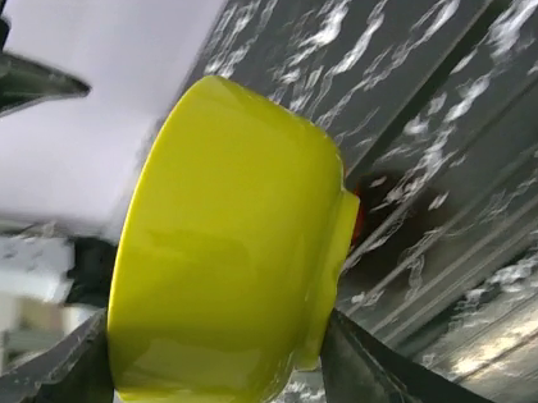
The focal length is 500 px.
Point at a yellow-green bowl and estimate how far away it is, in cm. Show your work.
Position in the image: (236, 239)
Endpoints: (125, 227), (336, 280)
Apparent size = √((336 − 125)² + (280 − 227)²) = 218 px
Actual size ≈ 5.7 cm
Distance from the camera = focal length × actual size / apparent size = 500 × 5.7 / 218 = 13.1 cm
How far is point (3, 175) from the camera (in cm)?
86.1
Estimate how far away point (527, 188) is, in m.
0.28
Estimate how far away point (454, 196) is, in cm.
32.3
